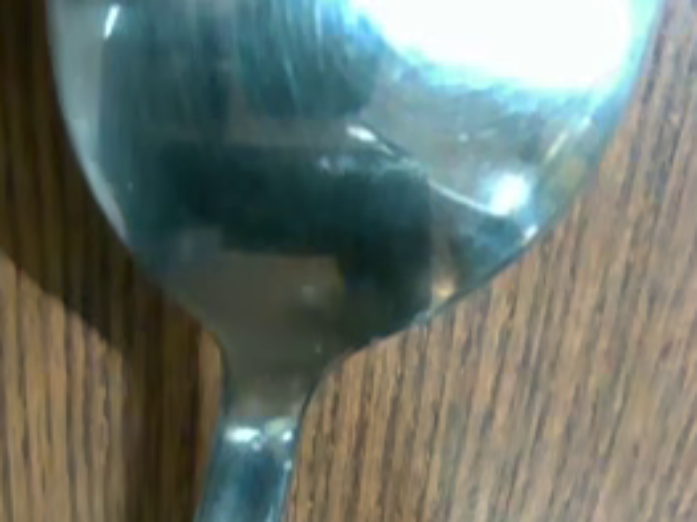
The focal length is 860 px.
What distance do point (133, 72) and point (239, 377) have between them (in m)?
0.027

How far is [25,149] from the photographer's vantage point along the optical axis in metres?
0.072

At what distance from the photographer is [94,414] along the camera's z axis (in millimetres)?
81

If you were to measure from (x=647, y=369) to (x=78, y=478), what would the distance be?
0.191ft

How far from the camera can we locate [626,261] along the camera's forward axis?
0.088 m

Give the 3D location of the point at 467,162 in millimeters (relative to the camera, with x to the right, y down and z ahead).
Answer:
(8, -7, 64)

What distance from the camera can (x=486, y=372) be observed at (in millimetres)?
89

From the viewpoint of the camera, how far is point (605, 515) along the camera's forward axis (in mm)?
97

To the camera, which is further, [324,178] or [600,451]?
[600,451]

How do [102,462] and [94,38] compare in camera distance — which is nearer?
[94,38]

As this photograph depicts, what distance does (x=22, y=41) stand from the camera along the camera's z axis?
0.069 meters

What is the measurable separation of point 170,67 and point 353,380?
39 mm

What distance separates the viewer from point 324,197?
6.3 centimetres

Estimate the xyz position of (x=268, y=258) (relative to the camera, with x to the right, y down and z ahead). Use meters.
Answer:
(-0.006, 0.000, 0.064)

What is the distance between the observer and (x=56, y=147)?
7.3 cm

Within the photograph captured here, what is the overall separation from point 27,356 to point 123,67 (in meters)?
0.034

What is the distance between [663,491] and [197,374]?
0.052m

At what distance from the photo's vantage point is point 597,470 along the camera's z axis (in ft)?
0.313

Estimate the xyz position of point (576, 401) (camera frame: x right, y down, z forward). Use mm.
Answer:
(22, 14, 92)

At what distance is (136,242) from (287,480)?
0.035 m

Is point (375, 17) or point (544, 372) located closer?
point (375, 17)
